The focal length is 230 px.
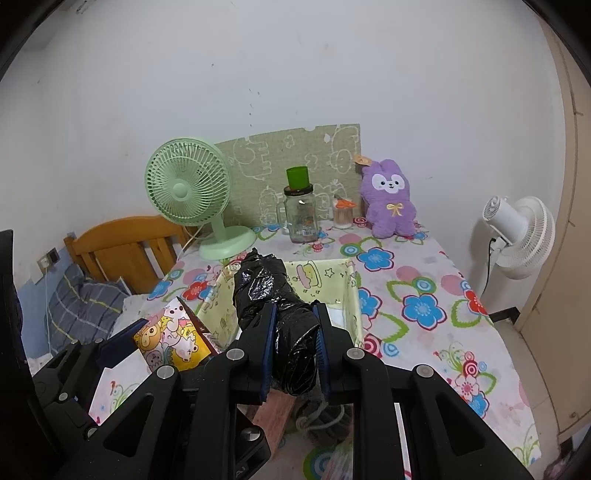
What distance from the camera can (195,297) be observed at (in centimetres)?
45.0

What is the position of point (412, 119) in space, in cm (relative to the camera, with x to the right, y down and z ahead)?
(33.9, -38.4, 50.5)

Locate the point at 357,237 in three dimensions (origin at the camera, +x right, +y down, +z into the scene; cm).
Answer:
(16.0, -3.8, 56.0)

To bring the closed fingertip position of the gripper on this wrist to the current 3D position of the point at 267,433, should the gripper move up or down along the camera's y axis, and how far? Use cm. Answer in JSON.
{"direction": "down", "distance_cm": 16.8}

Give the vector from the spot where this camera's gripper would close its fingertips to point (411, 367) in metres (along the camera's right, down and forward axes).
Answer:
(0.156, 0.116, 0.115)

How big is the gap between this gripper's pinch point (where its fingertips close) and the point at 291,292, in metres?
0.017

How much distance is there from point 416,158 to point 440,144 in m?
0.101

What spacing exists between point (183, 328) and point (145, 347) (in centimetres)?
3.5

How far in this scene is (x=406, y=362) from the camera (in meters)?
0.253

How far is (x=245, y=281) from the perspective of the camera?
0.147 metres

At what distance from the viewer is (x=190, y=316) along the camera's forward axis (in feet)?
0.454

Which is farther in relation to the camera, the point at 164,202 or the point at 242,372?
the point at 164,202

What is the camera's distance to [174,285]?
19.57 inches

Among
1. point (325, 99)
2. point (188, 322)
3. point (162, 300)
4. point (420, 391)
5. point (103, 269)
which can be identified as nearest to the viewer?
point (420, 391)

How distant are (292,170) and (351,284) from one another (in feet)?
1.123

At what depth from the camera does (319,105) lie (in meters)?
0.521

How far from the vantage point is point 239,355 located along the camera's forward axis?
0.075 meters

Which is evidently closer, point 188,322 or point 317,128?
point 188,322

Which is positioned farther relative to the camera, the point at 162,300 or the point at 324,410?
the point at 162,300

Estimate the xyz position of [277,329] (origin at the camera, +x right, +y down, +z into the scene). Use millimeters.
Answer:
(-8, 37, 104)

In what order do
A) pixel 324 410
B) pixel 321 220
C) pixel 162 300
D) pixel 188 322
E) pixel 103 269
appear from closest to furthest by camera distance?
pixel 188 322, pixel 324 410, pixel 162 300, pixel 321 220, pixel 103 269

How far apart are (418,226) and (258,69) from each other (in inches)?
24.74

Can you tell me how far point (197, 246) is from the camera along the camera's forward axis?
667mm

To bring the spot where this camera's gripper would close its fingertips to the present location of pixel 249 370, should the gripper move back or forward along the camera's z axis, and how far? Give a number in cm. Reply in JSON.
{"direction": "back", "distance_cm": 5.8}

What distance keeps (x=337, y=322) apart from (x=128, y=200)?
85.1cm

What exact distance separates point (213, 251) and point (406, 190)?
1.749 ft

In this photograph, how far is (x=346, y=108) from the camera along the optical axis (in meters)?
0.518
